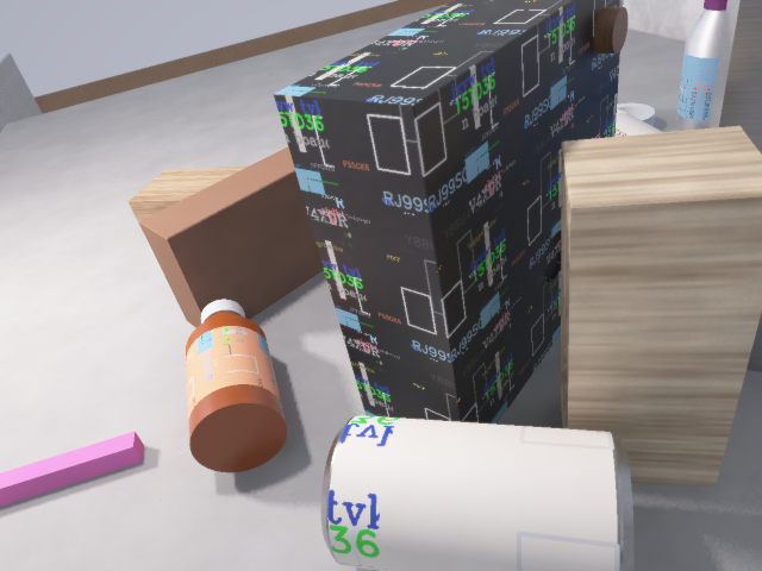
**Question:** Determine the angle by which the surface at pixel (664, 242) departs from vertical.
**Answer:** approximately 0 deg

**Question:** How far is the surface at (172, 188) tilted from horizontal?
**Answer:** approximately 0 deg

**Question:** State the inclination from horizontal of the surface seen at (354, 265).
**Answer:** approximately 90 deg

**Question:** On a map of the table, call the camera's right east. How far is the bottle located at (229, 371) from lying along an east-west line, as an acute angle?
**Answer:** approximately 73 deg

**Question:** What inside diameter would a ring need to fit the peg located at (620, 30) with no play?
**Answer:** approximately 2.2cm

